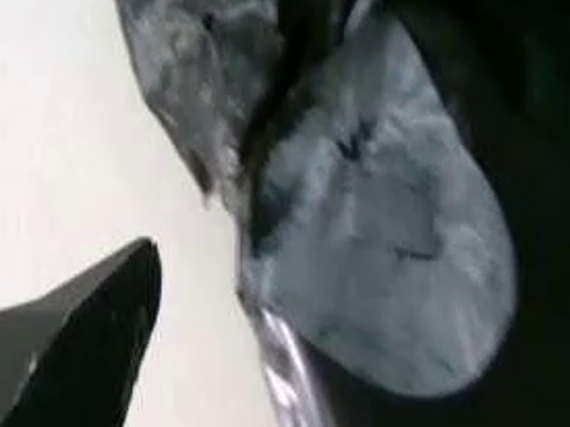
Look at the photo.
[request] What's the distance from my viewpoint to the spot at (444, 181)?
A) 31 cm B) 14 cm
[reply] B)
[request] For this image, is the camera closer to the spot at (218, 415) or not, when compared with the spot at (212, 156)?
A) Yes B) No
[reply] B)
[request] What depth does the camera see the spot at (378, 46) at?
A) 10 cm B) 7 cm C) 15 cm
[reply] C)
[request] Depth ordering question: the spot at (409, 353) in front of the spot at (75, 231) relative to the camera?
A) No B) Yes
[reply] B)
